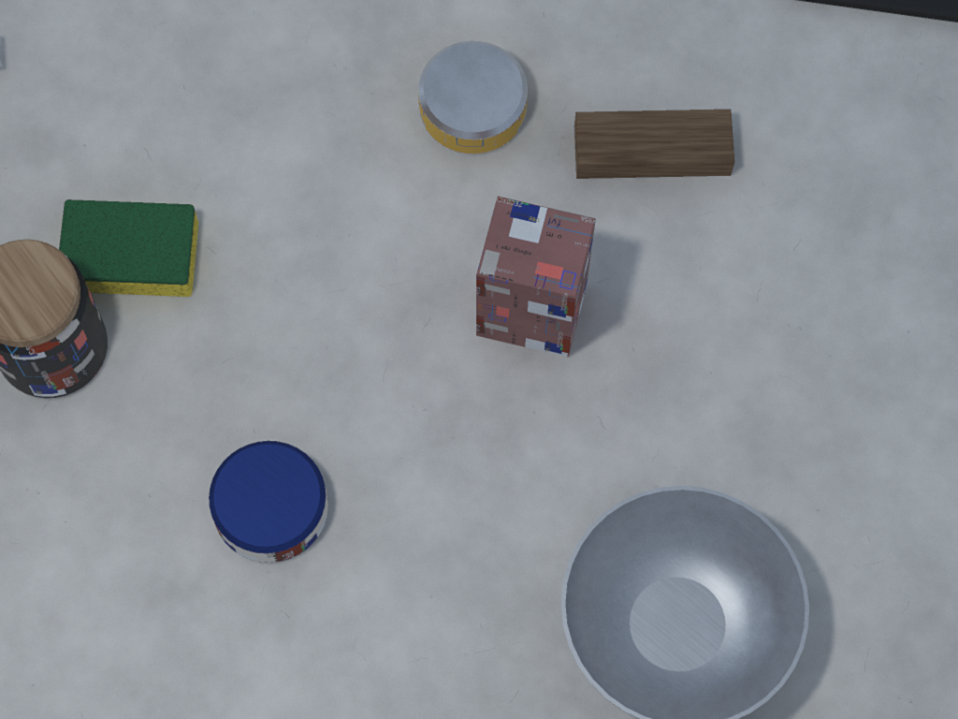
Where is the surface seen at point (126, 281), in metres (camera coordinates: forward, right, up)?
(1.645, -0.265, 0.059)

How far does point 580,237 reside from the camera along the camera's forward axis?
1.554 m

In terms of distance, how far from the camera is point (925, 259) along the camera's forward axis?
1685 millimetres

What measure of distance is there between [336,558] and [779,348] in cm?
37.1

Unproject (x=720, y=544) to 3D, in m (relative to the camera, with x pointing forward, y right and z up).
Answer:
(1.588, 0.176, -0.134)

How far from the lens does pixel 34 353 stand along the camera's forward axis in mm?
1549

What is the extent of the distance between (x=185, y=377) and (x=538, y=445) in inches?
10.67

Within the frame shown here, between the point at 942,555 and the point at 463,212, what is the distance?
0.446 metres

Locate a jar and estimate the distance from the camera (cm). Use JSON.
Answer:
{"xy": [47, 321], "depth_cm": 153.6}

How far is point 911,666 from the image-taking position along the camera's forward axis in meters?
1.578

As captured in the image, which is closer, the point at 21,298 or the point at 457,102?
the point at 21,298

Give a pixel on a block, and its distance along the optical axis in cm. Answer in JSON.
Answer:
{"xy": [654, 143], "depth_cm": 168.8}

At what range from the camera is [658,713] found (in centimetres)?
153.4

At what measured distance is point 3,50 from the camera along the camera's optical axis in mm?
1739

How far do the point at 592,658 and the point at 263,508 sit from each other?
0.260m

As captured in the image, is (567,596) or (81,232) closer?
(567,596)

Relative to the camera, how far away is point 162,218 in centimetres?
166.0

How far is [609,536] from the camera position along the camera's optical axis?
1573mm
